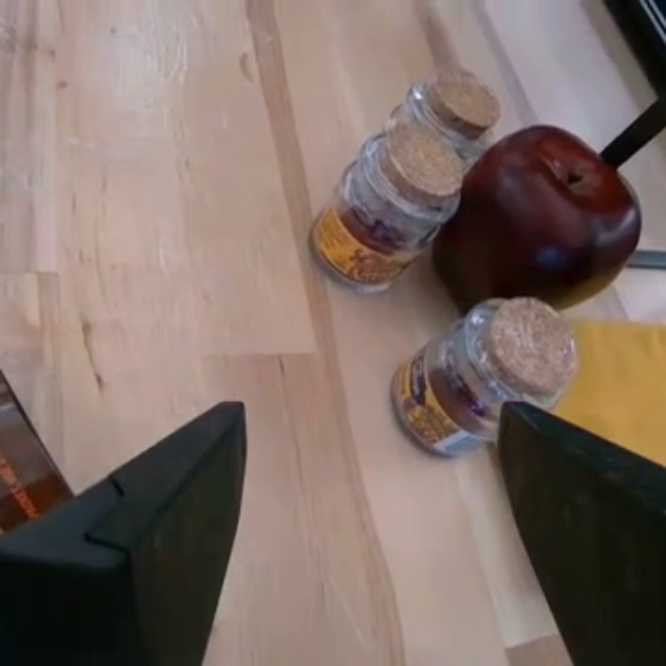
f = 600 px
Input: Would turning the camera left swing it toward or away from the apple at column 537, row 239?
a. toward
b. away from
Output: b
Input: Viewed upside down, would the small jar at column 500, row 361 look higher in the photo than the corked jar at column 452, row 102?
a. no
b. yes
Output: b
